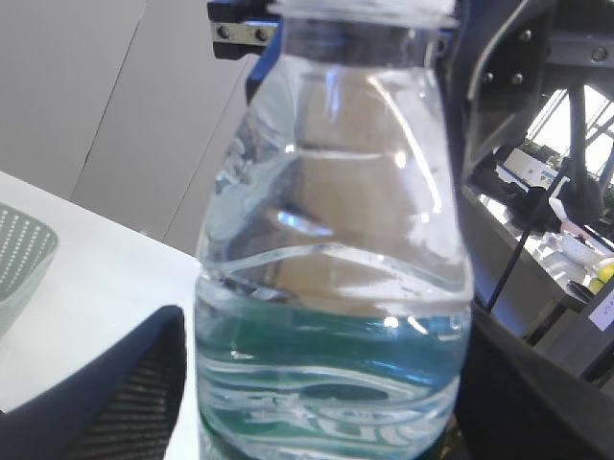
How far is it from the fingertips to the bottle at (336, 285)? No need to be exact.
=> The gap is 4cm.
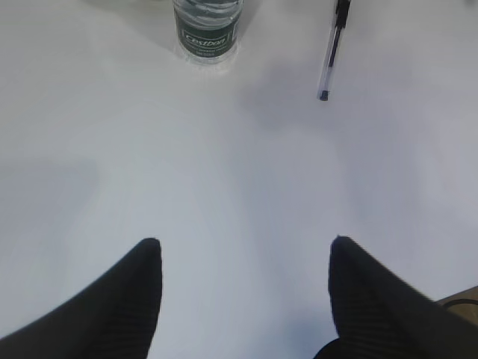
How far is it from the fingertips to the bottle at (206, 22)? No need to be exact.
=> The gap is 23cm.
